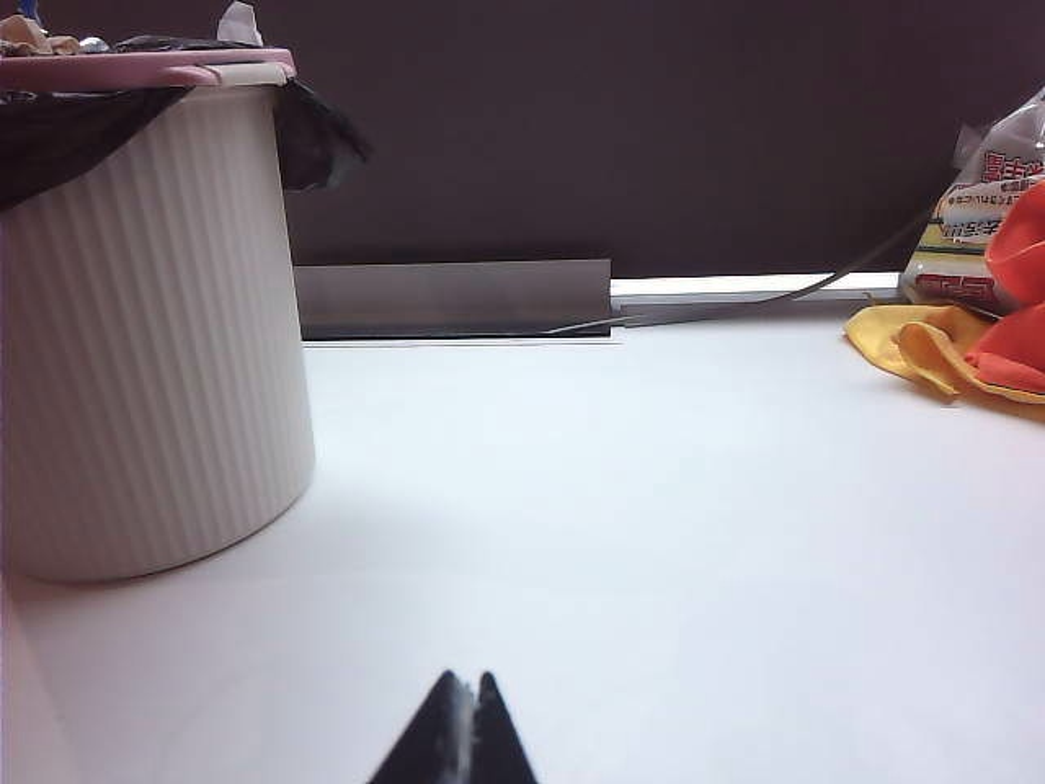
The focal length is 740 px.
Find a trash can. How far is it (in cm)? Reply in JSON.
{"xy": [157, 428], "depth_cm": 37.4}
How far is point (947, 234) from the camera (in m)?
0.65
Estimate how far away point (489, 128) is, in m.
0.76
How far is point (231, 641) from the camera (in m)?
0.36
